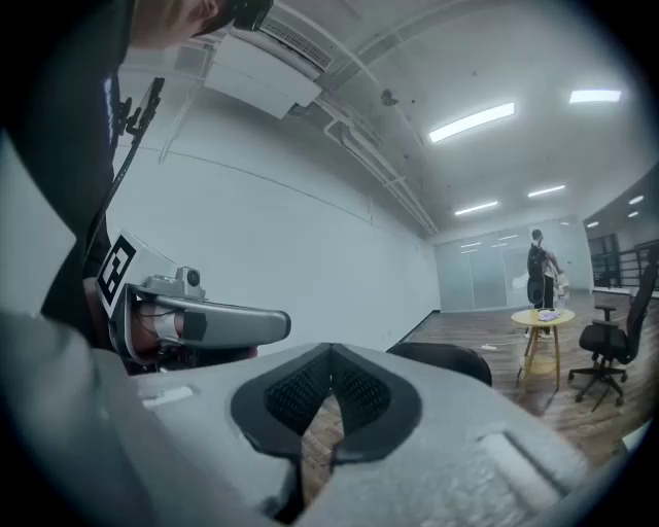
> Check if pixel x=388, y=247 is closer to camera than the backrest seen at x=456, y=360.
No.
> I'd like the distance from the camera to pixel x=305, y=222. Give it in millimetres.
Roughly 1442 mm.
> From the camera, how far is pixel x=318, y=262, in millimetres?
Roughly 1493 mm.
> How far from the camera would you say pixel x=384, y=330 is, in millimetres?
Roughly 2165 mm.
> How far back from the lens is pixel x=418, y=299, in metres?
Roughly 3.401 m.
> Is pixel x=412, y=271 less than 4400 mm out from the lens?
Yes.
